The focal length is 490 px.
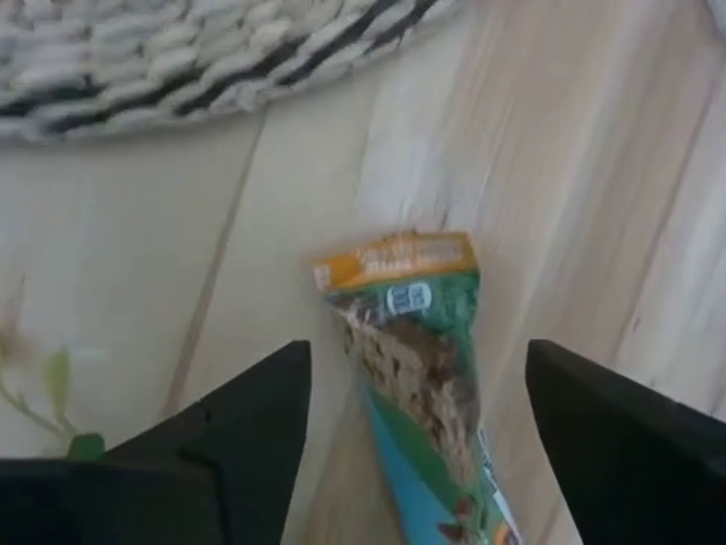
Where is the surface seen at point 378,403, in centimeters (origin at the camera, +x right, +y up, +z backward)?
(0.5, -3.8, -14.1)

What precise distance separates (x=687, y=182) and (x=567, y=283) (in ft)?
0.16

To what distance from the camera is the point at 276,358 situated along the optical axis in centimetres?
9.5

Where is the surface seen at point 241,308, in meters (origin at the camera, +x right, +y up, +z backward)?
(-0.035, -0.010, -0.142)

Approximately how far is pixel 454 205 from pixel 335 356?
0.188 feet

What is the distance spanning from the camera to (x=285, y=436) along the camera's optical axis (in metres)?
0.09

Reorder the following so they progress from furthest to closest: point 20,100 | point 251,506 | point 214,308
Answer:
point 214,308
point 20,100
point 251,506

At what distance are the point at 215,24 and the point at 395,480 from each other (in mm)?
133

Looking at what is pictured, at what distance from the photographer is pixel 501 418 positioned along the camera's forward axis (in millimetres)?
156

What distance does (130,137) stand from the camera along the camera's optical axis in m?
0.13

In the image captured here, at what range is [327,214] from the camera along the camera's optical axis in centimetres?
14.2

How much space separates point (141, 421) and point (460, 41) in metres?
0.14

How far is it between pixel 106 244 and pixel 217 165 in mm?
36

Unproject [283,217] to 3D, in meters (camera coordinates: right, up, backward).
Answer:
(-0.023, 0.016, -0.140)

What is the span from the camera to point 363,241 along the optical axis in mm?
143

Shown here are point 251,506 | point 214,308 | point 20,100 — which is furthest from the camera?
point 214,308

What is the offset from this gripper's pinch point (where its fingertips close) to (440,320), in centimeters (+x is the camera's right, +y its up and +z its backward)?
(0.9, 0.6, -2.7)

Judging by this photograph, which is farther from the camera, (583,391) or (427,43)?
(427,43)

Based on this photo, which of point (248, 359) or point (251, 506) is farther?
point (248, 359)

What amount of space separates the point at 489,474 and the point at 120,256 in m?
0.13

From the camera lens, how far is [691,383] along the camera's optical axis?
6.35 inches

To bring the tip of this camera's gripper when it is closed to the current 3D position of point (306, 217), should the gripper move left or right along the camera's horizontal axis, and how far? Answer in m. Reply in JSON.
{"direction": "left", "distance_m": 0.029}

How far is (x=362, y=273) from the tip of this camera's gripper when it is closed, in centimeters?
3.5

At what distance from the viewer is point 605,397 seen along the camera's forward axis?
3.01 inches

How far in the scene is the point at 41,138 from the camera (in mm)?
120

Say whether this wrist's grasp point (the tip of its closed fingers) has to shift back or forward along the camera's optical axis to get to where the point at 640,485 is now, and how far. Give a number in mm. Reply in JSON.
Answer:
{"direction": "back", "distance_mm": 41}
